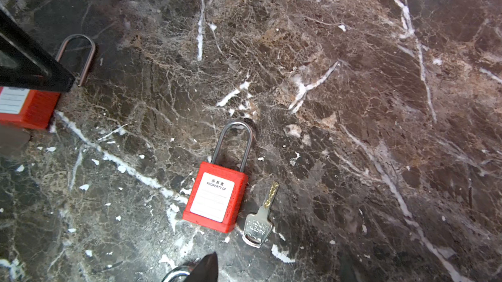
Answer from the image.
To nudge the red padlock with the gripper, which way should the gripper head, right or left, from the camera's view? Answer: Left.
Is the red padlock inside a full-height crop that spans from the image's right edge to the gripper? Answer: No.
